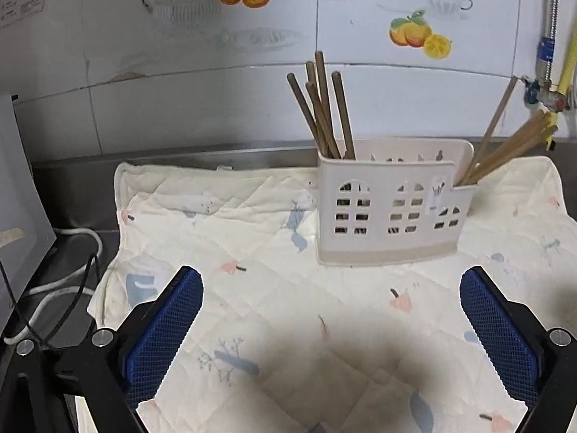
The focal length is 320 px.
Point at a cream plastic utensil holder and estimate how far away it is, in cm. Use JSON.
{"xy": [390, 205], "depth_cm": 35.3}
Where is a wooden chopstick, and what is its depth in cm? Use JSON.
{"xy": [335, 76], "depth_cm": 27.4}
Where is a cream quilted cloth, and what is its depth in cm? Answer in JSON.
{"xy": [306, 371], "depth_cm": 25.7}
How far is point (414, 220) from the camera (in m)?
0.37
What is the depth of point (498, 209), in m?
0.50
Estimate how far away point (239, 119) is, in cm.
42.1
